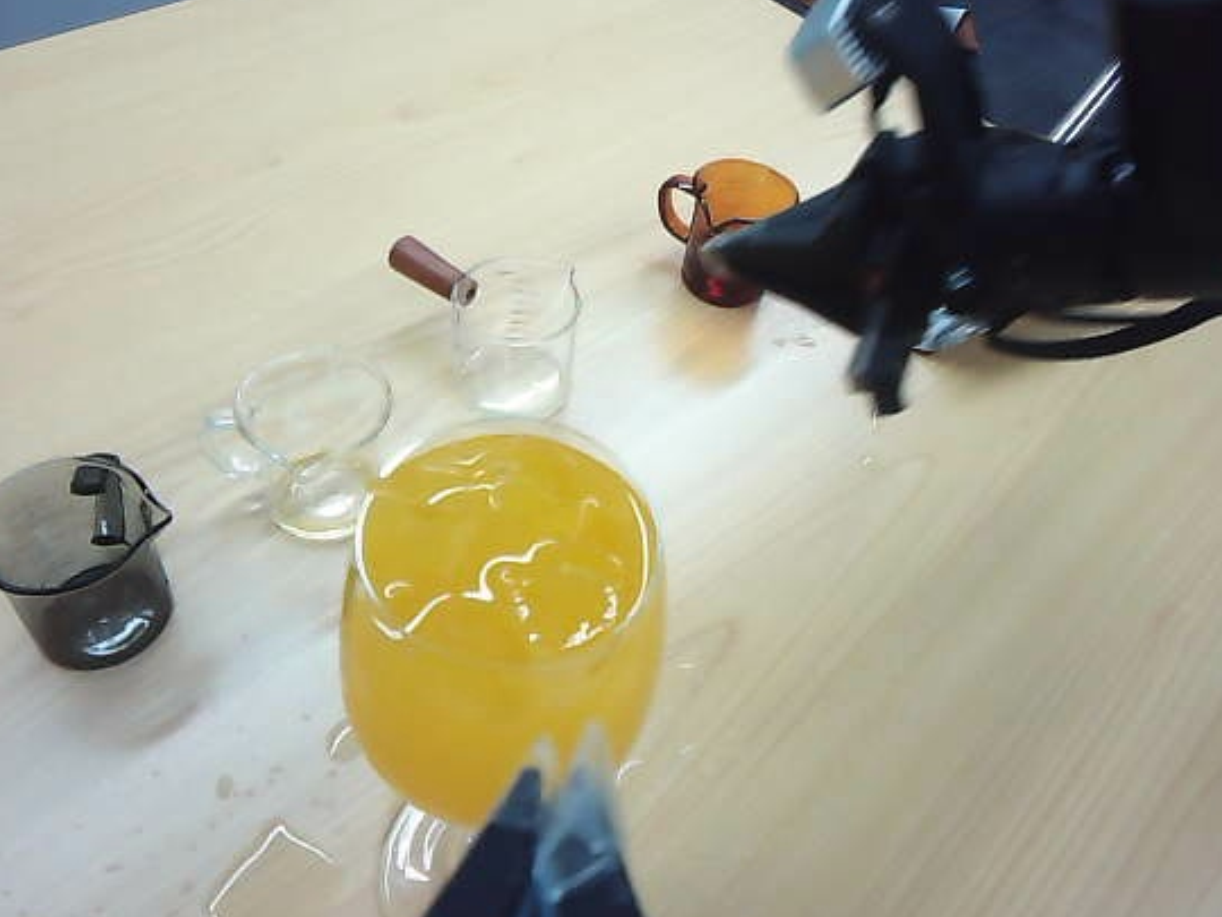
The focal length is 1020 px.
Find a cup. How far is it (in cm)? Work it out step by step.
Location: (734, 193)
Opposite edges: (690, 290), (742, 160)
Size in pixels = √((742 - 690)² + (290 - 160)²) = 140 px
True size ≈ 7.8 cm
Depth = focal length × true size / size in pixels = 1020 × 7.8 / 140 = 56.8 cm
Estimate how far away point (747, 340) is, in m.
0.565
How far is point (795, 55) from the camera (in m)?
0.317
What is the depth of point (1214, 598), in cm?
48.7
